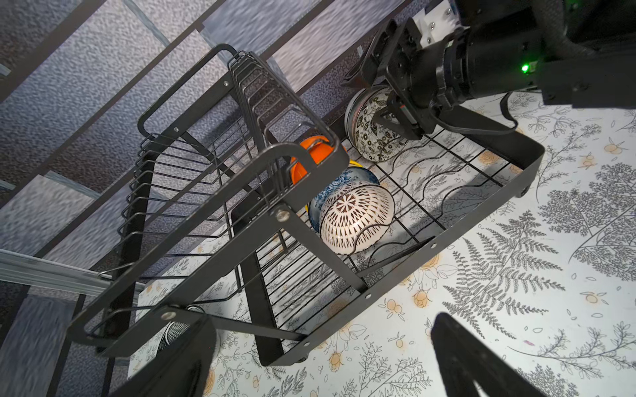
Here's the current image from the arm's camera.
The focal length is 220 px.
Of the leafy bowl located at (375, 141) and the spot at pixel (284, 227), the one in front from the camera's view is the spot at pixel (284, 227).
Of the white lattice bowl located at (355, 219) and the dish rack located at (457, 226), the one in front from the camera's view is the dish rack.
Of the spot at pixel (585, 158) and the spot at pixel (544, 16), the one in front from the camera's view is the spot at pixel (544, 16).
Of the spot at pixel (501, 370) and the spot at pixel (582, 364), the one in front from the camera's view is the spot at pixel (501, 370).
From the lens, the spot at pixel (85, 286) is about 21 inches away.
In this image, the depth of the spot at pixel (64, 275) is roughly 19 inches.
